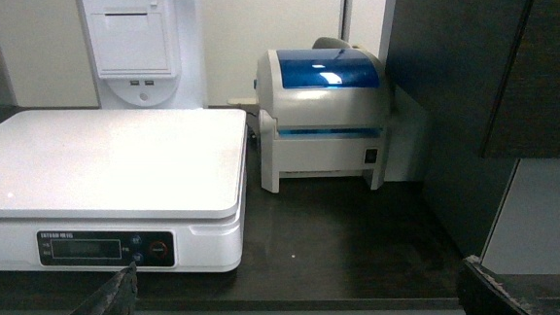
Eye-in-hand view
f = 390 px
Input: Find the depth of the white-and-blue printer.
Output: Approximately 490 mm
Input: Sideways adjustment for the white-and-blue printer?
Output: 69 mm right
